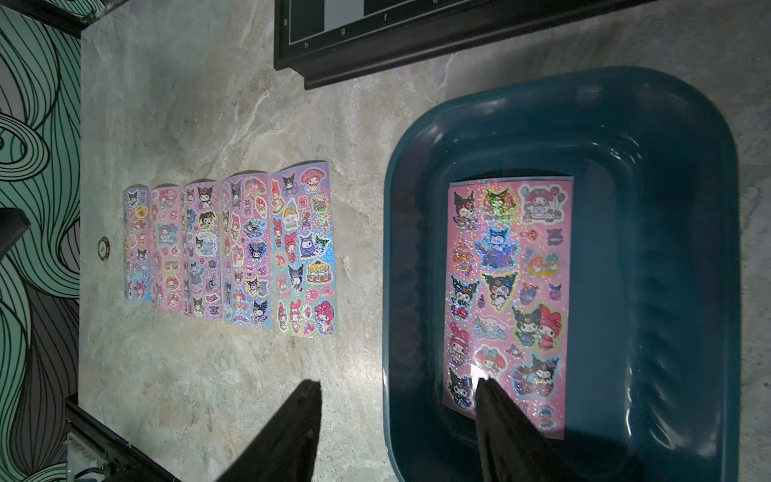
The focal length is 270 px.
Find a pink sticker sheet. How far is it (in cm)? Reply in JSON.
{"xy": [167, 215], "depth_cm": 39.0}
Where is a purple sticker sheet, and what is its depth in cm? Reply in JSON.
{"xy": [202, 288], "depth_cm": 36.0}
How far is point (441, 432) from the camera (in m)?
0.209
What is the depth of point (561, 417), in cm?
18.6
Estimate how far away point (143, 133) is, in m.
0.413
